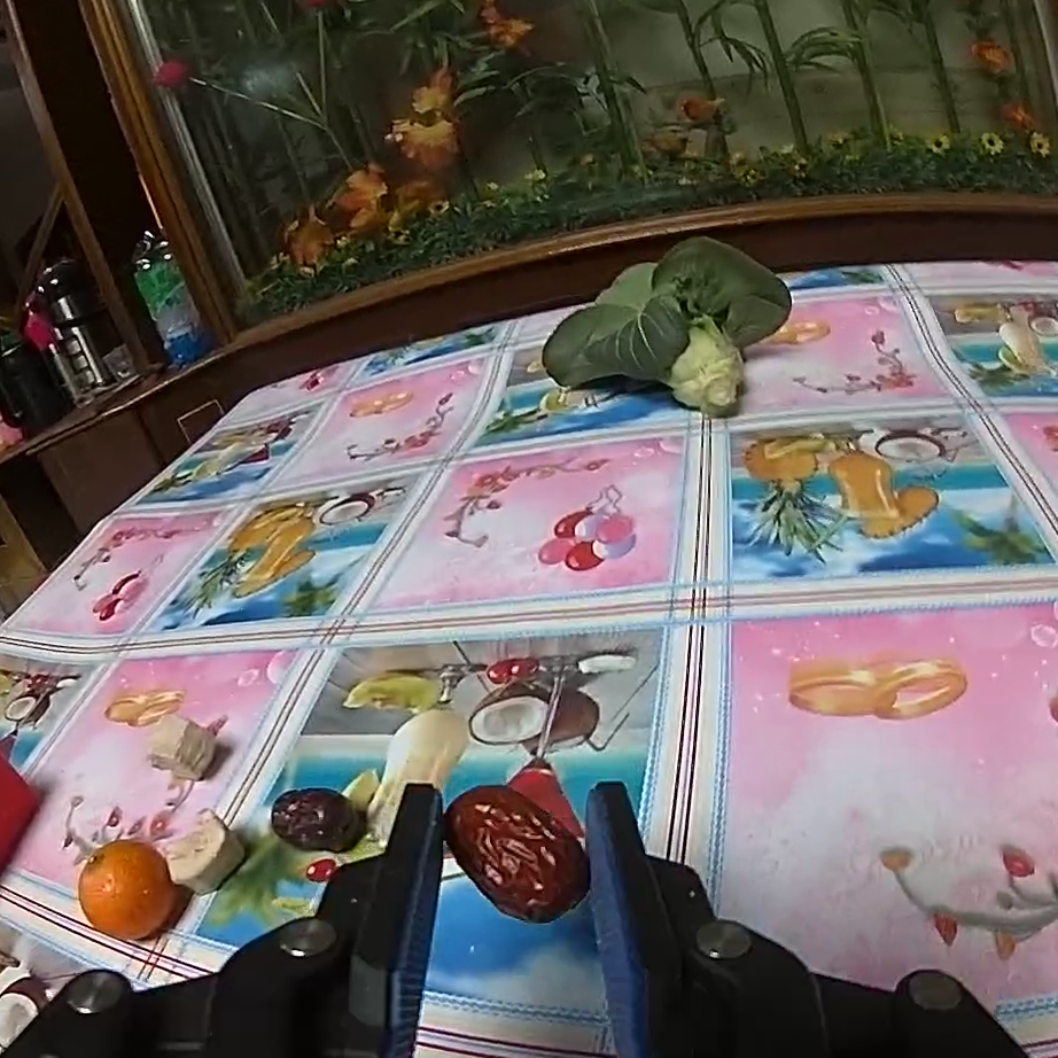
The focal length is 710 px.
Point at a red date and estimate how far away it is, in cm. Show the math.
Location: (519, 850)
Edges: (489, 901), (540, 805)
Span in pixels = √((540 - 489)² + (901 - 805)²) = 109 px
Actual span ≈ 1.8 cm
Depth = focal length × actual span / span in pixels = 710 × 1.8 / 109 = 11.7 cm
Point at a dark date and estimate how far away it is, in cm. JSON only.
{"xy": [317, 817], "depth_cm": 18.7}
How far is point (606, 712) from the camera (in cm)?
20.7
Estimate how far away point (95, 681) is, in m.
0.317
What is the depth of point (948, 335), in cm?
34.4
